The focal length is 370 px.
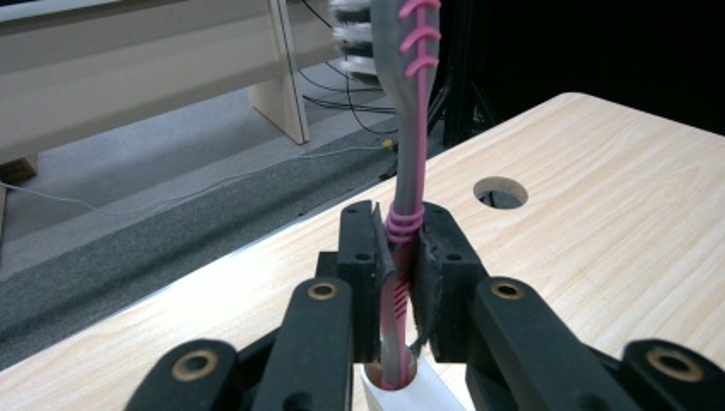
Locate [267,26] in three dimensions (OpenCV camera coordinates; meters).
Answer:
(-0.349, -0.664, 1.365)

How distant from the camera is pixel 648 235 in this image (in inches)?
11.74

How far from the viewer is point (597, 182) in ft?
1.152

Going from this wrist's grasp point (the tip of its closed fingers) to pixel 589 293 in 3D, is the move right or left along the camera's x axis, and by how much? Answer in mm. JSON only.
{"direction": "right", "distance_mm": 153}

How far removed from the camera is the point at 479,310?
2.77 inches

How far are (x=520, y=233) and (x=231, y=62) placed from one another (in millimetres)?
1341

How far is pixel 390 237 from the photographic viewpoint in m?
0.093

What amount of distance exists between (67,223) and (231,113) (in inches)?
36.90

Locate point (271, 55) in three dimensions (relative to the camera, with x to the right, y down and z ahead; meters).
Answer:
(-0.352, -0.582, 1.432)

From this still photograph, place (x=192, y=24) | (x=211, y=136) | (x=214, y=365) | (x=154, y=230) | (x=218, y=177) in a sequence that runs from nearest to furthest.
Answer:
1. (x=214, y=365)
2. (x=192, y=24)
3. (x=154, y=230)
4. (x=218, y=177)
5. (x=211, y=136)

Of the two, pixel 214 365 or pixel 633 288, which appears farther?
pixel 633 288

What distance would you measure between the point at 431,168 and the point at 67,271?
136.4cm

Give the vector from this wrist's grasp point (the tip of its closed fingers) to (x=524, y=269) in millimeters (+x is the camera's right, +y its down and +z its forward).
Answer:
(115, 41, 171)

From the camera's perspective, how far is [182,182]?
1.568 m

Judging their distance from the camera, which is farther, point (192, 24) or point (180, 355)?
point (192, 24)

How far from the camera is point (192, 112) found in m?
2.071

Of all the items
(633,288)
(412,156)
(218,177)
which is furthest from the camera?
(218,177)

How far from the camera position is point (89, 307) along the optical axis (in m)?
1.110

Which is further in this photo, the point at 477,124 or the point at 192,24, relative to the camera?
the point at 477,124

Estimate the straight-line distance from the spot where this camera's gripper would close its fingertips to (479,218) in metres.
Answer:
0.236

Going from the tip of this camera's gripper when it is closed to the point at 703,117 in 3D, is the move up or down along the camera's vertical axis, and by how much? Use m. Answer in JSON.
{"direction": "up", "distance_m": 0.217}

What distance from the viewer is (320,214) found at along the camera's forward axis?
1.143 feet

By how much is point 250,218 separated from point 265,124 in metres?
0.719

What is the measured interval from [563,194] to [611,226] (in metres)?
0.050

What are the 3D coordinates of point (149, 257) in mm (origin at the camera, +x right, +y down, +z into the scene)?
(-719, 174, 1251)

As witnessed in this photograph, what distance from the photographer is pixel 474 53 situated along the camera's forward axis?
1262 millimetres

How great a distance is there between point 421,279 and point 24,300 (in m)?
1.519
